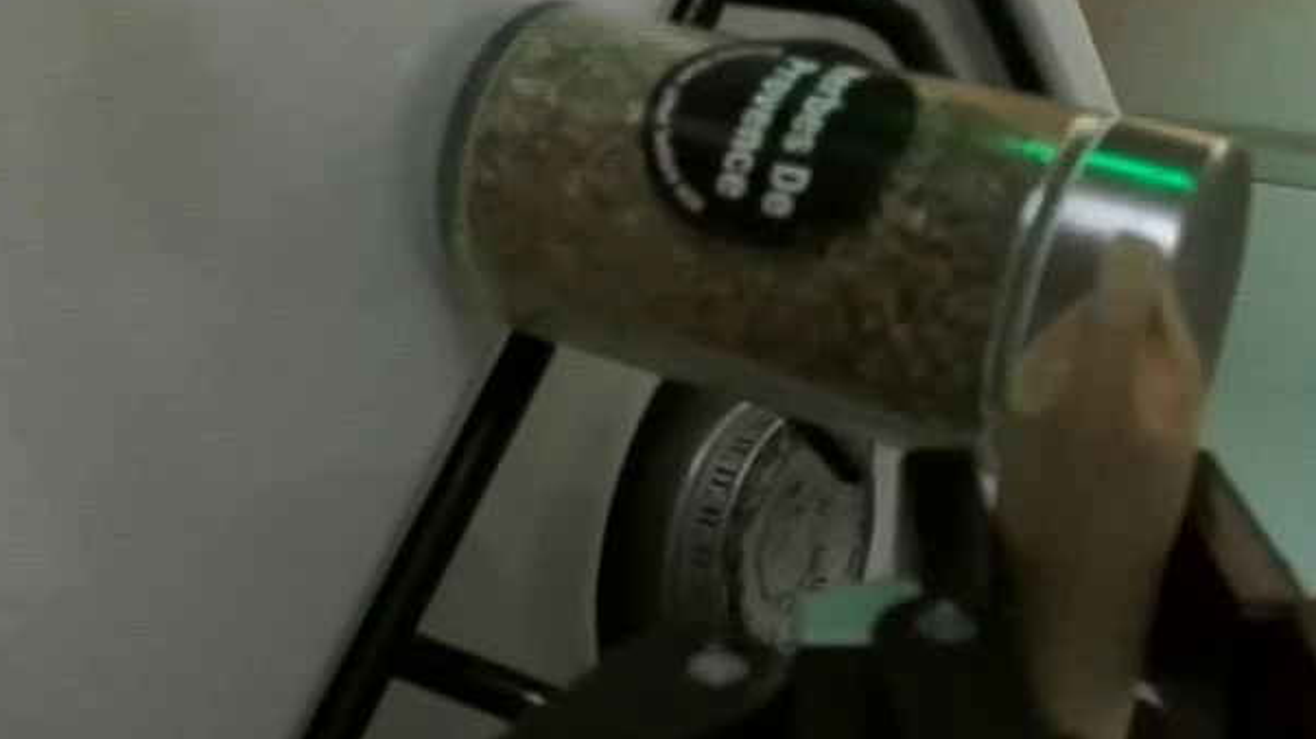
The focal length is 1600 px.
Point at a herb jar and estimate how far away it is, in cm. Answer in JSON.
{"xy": [805, 226], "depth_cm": 16.5}
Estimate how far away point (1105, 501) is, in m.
0.14
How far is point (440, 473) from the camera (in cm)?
21.5
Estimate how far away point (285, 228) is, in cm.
18.2
